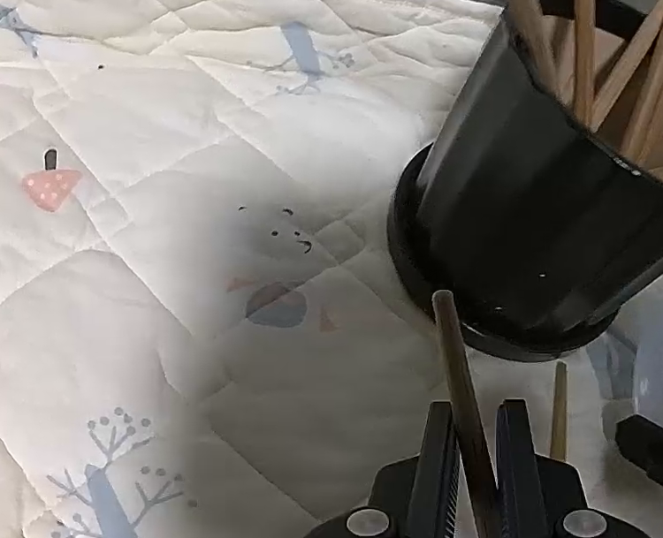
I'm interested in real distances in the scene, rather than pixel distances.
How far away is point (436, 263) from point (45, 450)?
0.160 metres

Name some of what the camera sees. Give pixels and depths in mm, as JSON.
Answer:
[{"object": "quilted cloth", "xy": [40, 192], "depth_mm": 210}, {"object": "black holder", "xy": [552, 209], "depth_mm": 145}]

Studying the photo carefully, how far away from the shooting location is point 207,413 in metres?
0.182

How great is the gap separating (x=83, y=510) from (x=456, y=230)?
0.162 m

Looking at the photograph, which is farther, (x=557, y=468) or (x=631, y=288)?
(x=631, y=288)

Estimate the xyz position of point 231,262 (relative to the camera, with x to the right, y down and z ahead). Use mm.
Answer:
(-40, -2, 211)

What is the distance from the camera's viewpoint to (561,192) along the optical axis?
0.139m

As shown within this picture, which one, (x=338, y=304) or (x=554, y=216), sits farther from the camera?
(x=338, y=304)

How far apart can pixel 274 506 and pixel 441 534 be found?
0.106 metres

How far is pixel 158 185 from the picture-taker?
22.2 centimetres

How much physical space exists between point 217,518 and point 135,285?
8.9 centimetres

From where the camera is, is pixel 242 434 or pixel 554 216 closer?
pixel 554 216

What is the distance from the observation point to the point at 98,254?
203 mm

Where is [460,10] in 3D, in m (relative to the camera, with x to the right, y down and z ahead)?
(0.060, -0.135, 0.254)

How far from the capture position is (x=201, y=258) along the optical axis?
0.688ft

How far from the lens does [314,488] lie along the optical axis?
0.175 metres

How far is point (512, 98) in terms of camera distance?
139 millimetres

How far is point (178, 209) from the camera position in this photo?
0.715 ft
